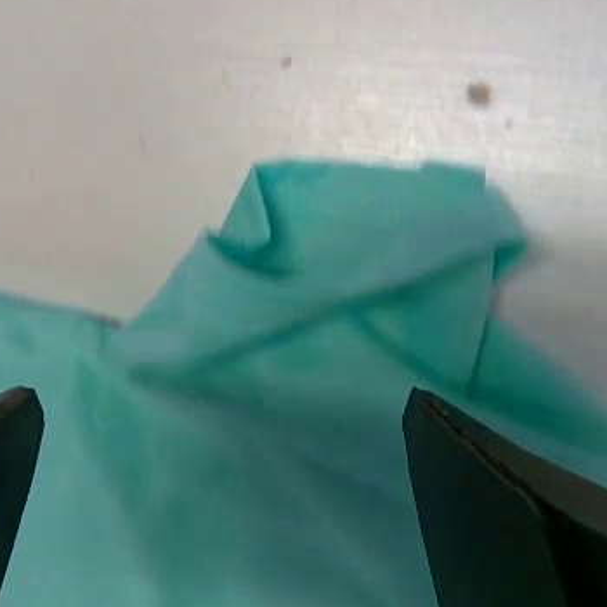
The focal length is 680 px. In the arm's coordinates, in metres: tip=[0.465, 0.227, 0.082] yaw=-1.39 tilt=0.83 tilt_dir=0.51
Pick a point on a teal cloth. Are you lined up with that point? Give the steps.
Teal cloth: at (217, 576)
Spot straight below the gripper: (300, 362)
Error right in the picture ≈ -0.028 m
Error up in the picture ≈ -0.076 m
Picture right, in the arm's axes = (cos(yaw), sin(yaw)) = (cos(-1.39), sin(-1.39)) = (0.180, -0.984)
Picture up, in the arm's axes = (-sin(yaw), cos(yaw)) = (0.984, 0.180)
Move = error right * picture right + error up * picture up = -0.028 * (0.180, -0.984) + (-0.076) * (0.984, 0.180) = (-0.080, 0.014) m
Goal = tip + move = (0.465, 0.227) + (-0.080, 0.014) = (0.385, 0.241) m
Distance to move = sqrt((-0.080)^2 + 0.014^2) = 0.081 m
Lined up (within 0.02 m)? 0.081 >= 0.02, so no
